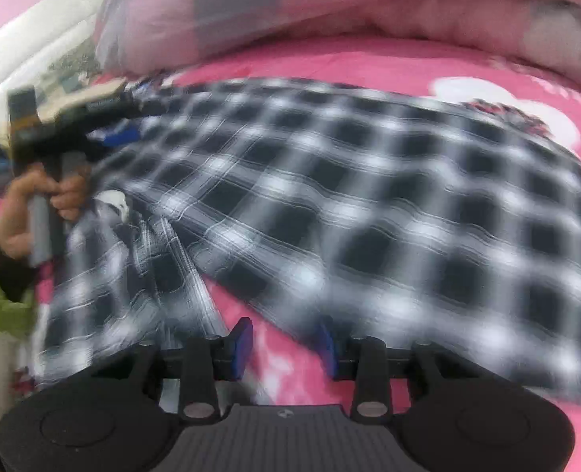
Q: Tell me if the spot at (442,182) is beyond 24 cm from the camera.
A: no
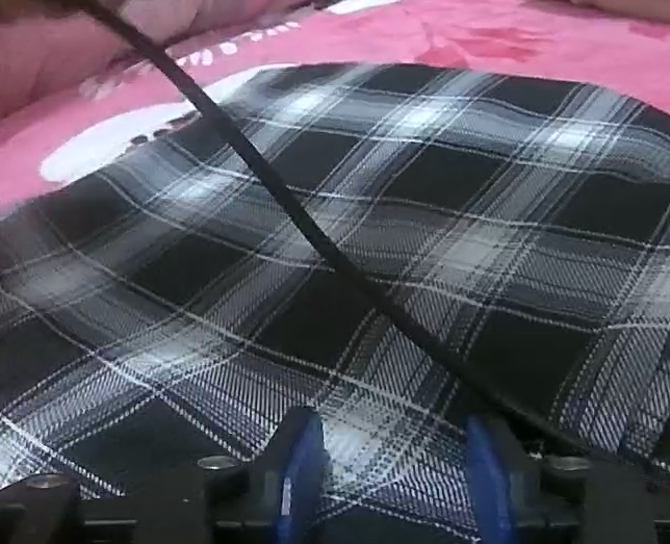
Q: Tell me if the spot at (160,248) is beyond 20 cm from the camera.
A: yes
